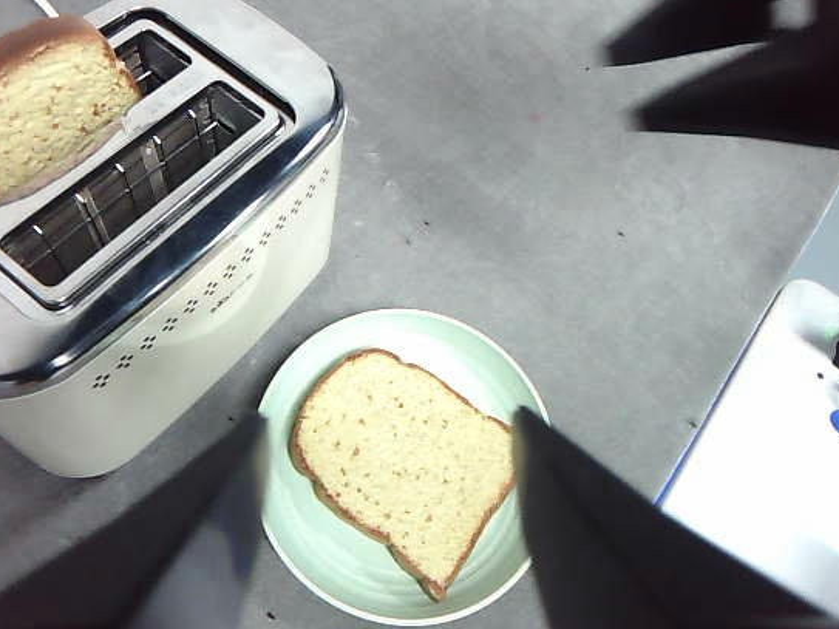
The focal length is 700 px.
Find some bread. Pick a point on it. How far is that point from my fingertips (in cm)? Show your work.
Where the fingertips would meet: at (397, 428), depth ≈ 12.3 cm
Bread: at (399, 453), depth ≈ 44.0 cm
Forward = object depth - fingertip depth = 44.0 - 12.3 = 31.7 cm
Right of the fingertips ≈ 0.4 cm
Down from the fingertips ≈ 9.2 cm
Straight-line distance = sqrt(forward^2 + right^2 + down^2) = sqrt(31.7^2 + 0.4^2 + 9.2^2) = 33.0 cm
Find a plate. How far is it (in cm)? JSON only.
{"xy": [337, 561], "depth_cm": 42.9}
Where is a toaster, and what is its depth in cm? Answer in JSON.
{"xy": [76, 312], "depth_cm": 30.7}
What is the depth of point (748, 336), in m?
0.568
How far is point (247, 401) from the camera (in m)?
0.487
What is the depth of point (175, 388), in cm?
41.1
